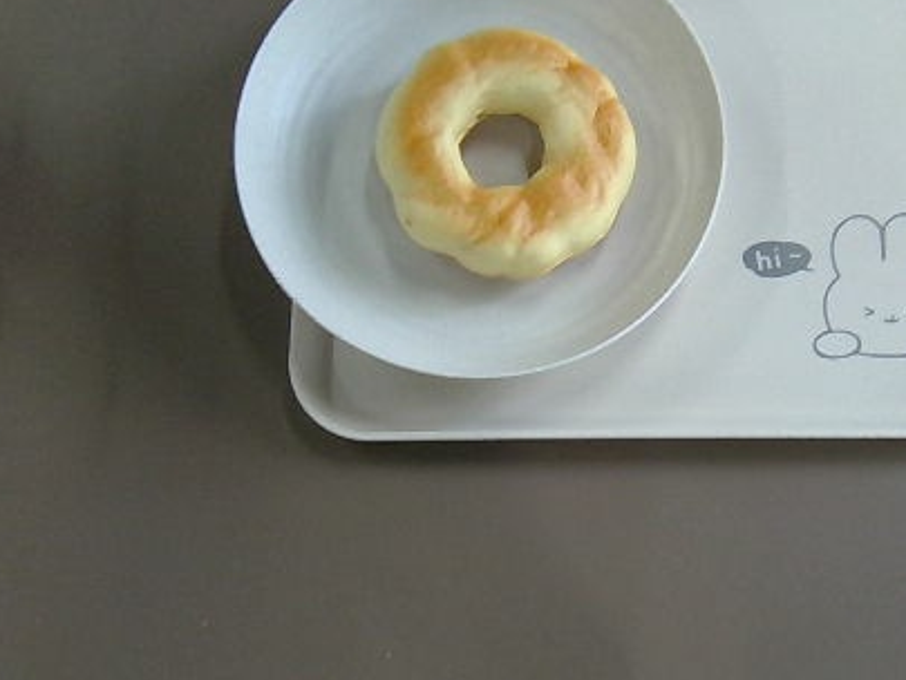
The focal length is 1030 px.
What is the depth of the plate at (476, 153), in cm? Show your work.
True span ≈ 19.8 cm
Endpoints: (236, 153), (721, 153)
Span in pixels = 721 - 236 = 485 px
Depth = focal length × true span / span in pixels = 1030 × 19.8 / 485 = 42.0 cm
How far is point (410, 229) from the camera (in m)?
0.417
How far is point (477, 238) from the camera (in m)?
0.411
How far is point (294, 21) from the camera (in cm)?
43.0
